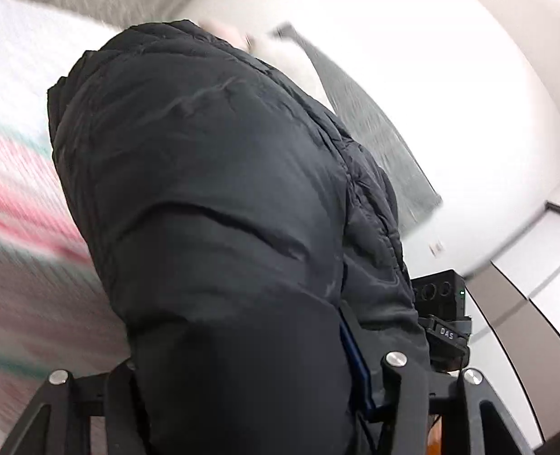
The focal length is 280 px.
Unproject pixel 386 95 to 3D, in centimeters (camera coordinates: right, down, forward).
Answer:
(80.7, -100.0, 184.5)

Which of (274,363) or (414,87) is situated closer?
(274,363)

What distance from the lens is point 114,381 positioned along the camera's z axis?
2.53 inches

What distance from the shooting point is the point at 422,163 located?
6.247 ft

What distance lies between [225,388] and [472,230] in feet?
8.060

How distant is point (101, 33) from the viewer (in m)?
0.776

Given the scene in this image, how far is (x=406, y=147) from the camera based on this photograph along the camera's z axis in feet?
6.235

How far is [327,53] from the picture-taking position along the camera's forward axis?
1851 mm

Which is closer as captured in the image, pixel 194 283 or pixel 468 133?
pixel 194 283

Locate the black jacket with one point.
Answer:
(203, 188)

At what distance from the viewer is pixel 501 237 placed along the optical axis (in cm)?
185.7

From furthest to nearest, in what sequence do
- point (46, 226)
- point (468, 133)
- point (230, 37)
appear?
point (468, 133)
point (230, 37)
point (46, 226)

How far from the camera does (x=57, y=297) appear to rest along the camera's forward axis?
24.5 centimetres

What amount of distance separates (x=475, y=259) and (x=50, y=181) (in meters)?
2.624

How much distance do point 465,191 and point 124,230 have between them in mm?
2372

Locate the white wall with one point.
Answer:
[480,65]

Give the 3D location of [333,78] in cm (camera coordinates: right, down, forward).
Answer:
(40.6, -111.7, 186.5)

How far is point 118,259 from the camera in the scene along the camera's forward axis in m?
0.080

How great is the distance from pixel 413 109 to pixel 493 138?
2.437ft
